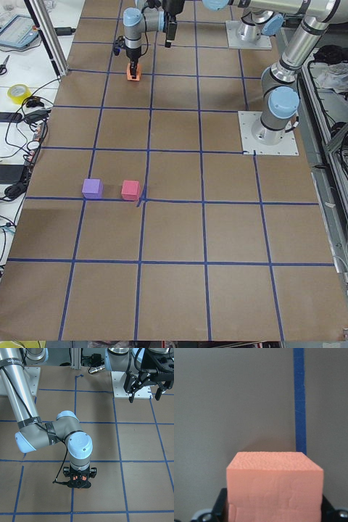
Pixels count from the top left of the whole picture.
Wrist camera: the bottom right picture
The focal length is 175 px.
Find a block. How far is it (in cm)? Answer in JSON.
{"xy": [274, 486], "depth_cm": 10.7}
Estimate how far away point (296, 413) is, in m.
0.161
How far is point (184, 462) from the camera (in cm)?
16.7
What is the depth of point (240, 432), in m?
0.164
